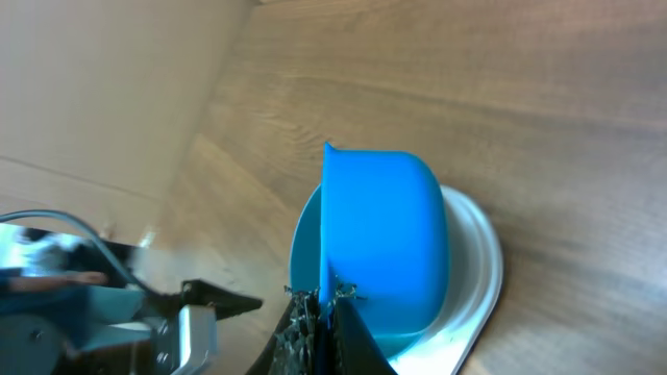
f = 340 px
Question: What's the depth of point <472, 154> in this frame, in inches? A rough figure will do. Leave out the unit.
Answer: 13

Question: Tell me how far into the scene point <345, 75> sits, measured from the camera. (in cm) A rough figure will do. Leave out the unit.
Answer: 52

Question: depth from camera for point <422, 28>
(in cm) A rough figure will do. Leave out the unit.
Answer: 43

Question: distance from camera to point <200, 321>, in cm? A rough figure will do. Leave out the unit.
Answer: 25

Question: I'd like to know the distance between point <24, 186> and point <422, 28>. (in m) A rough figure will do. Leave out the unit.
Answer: 0.96

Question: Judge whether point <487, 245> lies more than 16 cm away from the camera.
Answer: Yes

